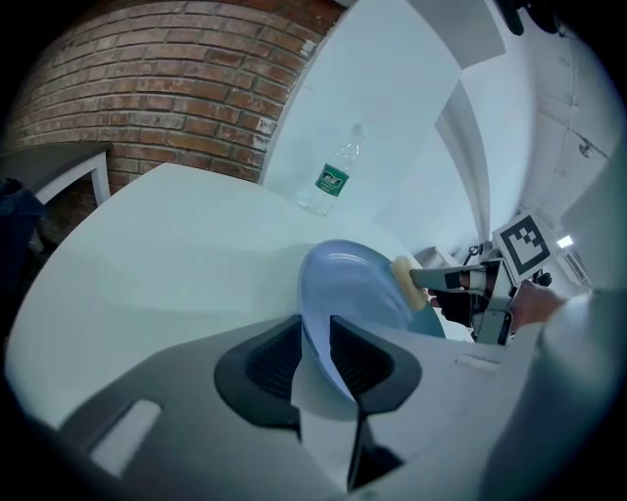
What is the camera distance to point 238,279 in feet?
0.488

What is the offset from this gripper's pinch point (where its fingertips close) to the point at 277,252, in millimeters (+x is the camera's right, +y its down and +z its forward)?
(-62, -46, 98)

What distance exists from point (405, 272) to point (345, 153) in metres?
0.266

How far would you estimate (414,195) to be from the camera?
30.69 inches

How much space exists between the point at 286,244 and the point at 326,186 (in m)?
0.172

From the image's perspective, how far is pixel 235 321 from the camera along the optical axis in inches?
4.60

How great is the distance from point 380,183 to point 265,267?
0.461 meters

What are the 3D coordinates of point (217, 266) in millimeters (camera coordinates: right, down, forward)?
(-108, 21, 146)

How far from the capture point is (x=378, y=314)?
0.197m

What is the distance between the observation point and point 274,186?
368mm

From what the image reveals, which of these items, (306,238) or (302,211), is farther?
(302,211)

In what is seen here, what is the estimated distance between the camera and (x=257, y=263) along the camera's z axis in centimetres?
17.7

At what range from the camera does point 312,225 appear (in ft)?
1.038

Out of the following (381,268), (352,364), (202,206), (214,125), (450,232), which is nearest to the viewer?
(352,364)

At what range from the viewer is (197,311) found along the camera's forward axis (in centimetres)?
10.3

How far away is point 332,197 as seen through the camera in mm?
334

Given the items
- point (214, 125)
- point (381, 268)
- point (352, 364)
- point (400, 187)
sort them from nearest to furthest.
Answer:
1. point (352, 364)
2. point (381, 268)
3. point (214, 125)
4. point (400, 187)

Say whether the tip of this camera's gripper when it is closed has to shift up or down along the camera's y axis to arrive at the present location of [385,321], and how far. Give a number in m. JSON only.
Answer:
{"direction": "down", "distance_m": 0.056}

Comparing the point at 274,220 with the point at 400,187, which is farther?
the point at 400,187

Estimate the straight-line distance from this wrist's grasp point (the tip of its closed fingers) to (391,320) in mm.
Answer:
153

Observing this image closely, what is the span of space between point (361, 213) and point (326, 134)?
0.951ft

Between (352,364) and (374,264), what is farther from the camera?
(374,264)

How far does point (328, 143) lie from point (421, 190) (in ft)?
2.543

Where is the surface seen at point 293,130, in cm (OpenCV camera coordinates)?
(-5.1, -27.5, 29.0)

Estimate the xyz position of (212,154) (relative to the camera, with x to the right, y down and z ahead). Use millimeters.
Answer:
(-356, -324, 396)

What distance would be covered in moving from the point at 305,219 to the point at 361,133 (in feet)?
0.739

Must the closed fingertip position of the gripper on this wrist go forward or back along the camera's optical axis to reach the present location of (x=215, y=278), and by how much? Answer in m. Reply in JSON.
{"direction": "forward", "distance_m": 0.025}
